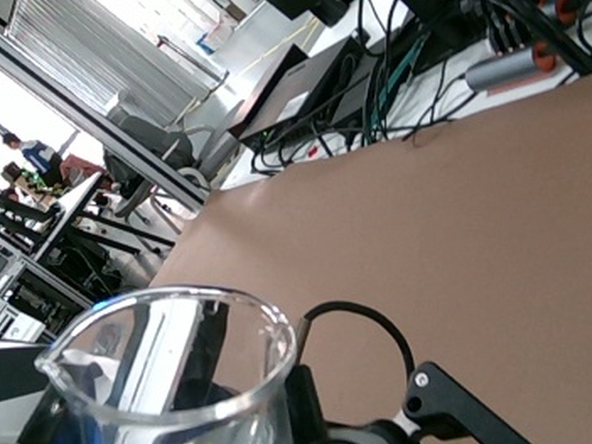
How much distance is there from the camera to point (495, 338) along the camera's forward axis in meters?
0.478

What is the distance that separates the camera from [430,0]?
82.9 centimetres

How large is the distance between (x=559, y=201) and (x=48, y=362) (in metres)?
0.446

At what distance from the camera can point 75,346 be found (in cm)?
15.5

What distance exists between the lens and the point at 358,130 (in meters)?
0.904

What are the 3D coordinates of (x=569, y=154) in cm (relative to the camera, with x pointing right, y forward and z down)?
(21.4, 53.5, -5.5)

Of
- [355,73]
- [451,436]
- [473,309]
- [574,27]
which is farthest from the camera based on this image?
[355,73]

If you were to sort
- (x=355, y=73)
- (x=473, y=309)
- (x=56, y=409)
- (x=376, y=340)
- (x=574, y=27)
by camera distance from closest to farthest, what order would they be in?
(x=56, y=409) → (x=473, y=309) → (x=376, y=340) → (x=574, y=27) → (x=355, y=73)

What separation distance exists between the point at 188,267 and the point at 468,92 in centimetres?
58.7

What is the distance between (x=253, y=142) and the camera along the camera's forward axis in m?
1.217

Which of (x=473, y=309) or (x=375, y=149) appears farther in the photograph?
(x=375, y=149)

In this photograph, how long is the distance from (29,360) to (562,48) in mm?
511

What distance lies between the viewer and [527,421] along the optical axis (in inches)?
16.42

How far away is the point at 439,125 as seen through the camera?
2.420 feet

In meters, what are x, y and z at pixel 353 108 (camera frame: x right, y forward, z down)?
(0.079, 0.922, -0.160)

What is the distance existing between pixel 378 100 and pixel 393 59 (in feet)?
0.217

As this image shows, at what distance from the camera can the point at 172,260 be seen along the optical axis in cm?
123.9

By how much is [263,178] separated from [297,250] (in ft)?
1.038

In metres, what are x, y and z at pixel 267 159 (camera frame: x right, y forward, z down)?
(-0.052, 1.149, -0.111)

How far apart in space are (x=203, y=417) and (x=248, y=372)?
3.6cm

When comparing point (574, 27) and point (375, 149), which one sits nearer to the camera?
point (574, 27)

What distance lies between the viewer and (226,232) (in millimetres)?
1087

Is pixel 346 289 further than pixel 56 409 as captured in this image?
Yes
